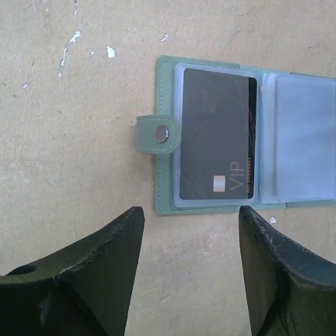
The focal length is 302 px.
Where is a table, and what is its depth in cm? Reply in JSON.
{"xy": [49, 144], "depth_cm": 17.8}
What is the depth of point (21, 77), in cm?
17.2
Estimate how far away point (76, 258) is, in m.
0.082
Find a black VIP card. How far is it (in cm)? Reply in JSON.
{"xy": [215, 133], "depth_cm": 20.2}
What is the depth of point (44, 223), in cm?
17.8
